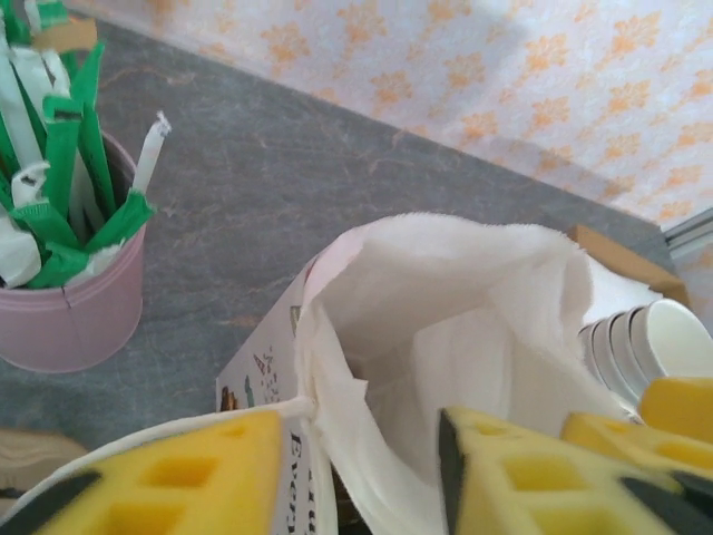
1. From the camera, how far is pixel (214,314)?
I'd estimate 38.2 centimeters.
2. please estimate depth for pixel (211,149)
Roughly 45.4 centimeters from the viewpoint.
3. Tell me the distance between the camera and pixel (601,50).
It's roughly 51.6 centimeters from the lens.
4. How far is pixel (211,451) from me, looking through this camera?
It's about 7.2 centimeters away.
5. In this image, which is closer: pixel (166,457) or pixel (461,265)?
Pixel (166,457) is the nearer one.
6. Pixel (214,314) from pixel (529,115), distance?
I'd say 49.5 centimeters.
7. Estimate the camera's range to pixel (529,115).
Maybe 60.1 centimeters.
